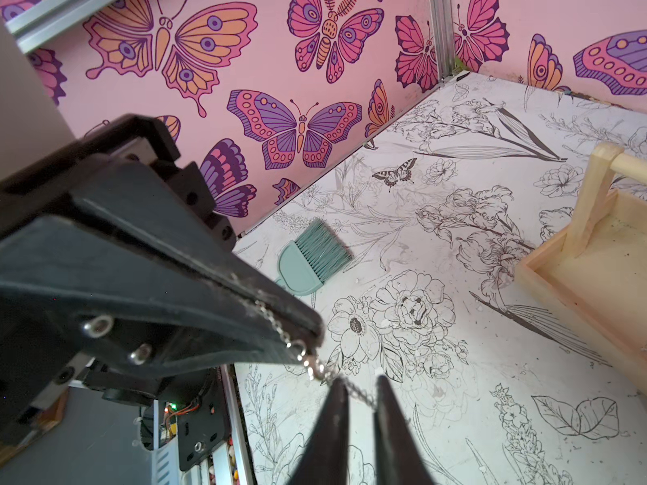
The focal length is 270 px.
Q: Left of the end effector or right of it, where's the green brush?
1. left
2. right
A: 1
Q: Along the approach vector, what's the offset from the TCP to the green brush?
1. 35 cm
2. 74 cm
3. 160 cm
4. 343 cm
A: 1
